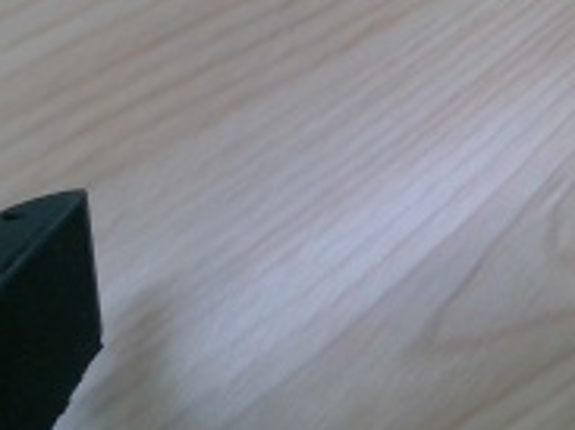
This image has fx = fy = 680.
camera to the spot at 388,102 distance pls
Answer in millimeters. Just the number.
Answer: 132
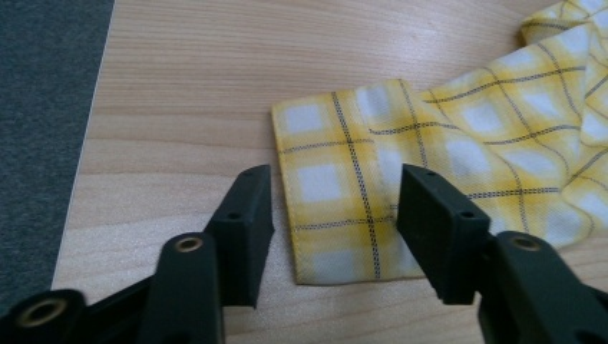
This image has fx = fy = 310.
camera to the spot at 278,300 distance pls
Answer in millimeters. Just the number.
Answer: 99
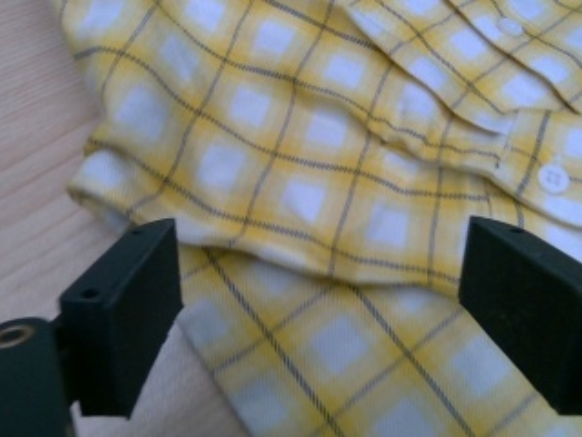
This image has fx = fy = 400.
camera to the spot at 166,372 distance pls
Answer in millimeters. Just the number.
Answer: 116
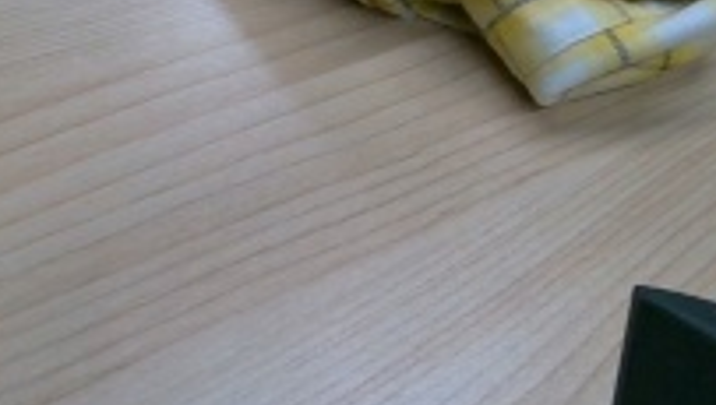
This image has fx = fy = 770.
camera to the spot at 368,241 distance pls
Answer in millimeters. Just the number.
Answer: 176
